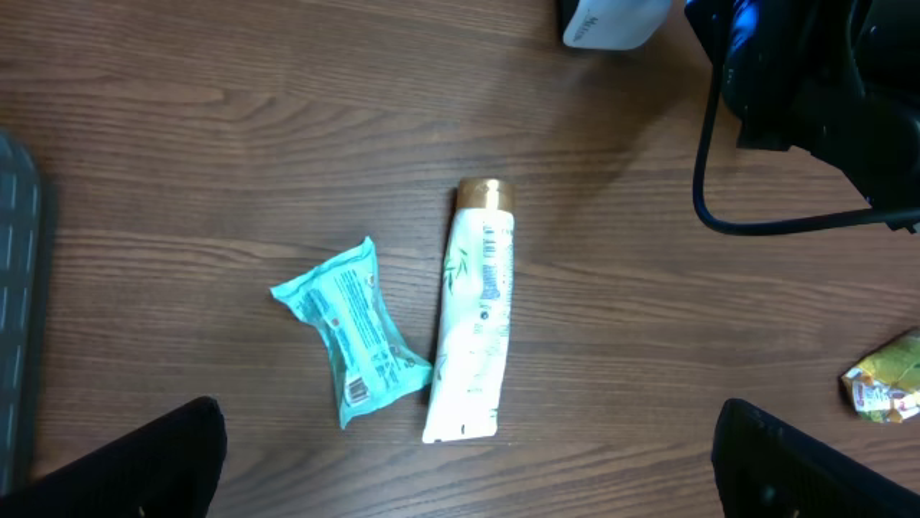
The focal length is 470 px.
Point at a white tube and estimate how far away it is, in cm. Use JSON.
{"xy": [477, 287], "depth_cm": 36.5}
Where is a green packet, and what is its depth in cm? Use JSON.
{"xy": [334, 297], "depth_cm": 35.1}
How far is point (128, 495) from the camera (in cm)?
6.8
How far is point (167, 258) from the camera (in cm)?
35.8
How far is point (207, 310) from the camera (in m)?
0.36
